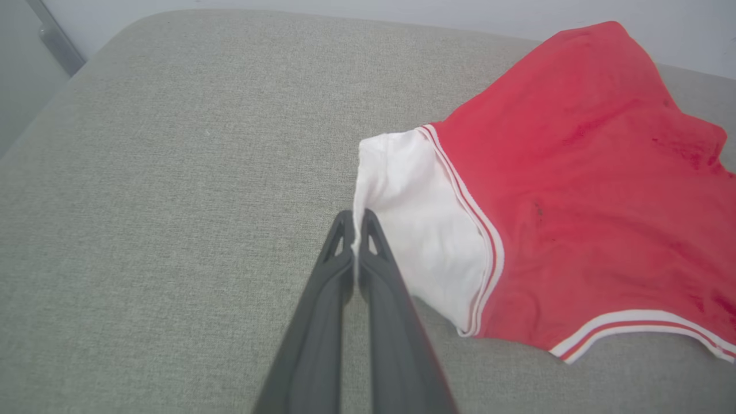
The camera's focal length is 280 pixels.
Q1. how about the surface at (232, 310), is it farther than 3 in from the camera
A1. Yes.

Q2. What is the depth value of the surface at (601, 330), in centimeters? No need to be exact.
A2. Approx. 19 cm.

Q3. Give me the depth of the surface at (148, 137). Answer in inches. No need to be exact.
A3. Approx. 10 in.

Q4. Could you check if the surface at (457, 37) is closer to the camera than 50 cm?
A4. Yes.

